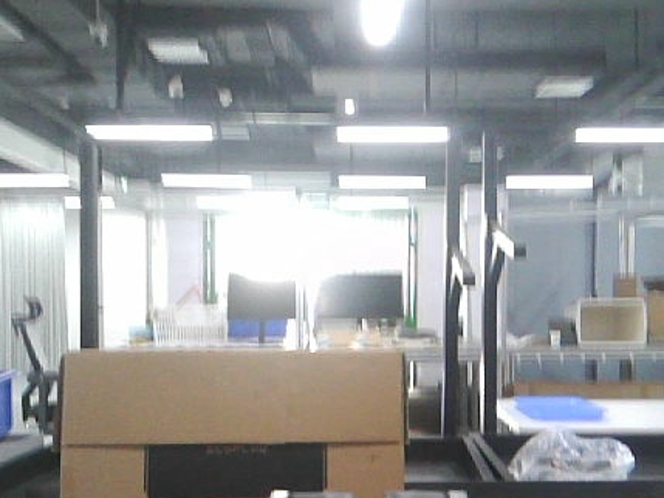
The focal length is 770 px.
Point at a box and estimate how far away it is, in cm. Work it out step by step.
Location: (166, 429)
Opposite edges: (61, 429), (404, 429)
Size in pixels = 404 - 61 = 343 px
True size ≈ 45.7 cm
Distance = focal length * true size / size in pixels = 770 * 45.7 / 343 = 102.6 cm
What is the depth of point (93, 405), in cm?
103.2
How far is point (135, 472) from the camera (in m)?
1.037
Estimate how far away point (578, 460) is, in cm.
173.6
